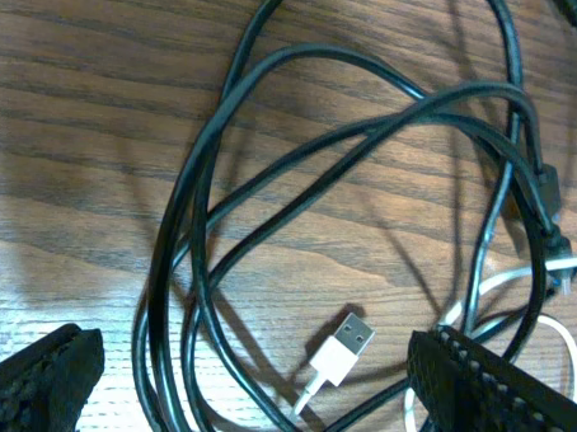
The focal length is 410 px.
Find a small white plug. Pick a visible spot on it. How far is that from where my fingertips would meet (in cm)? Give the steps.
Where the fingertips would meet: at (254, 349), depth ≈ 9.5 cm
Small white plug: at (336, 356), depth ≈ 15.9 cm
Forward = object depth - fingertip depth = 15.9 - 9.5 = 6.4 cm
Right of the fingertips ≈ 3.1 cm
Down from the fingertips ≈ 2.5 cm
Total distance = √(forward² + right² + down²) = √(6.4² + 3.1² + 2.5²) = 7.5 cm
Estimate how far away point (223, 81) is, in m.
0.14
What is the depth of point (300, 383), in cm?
16.4
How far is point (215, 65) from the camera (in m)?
0.14
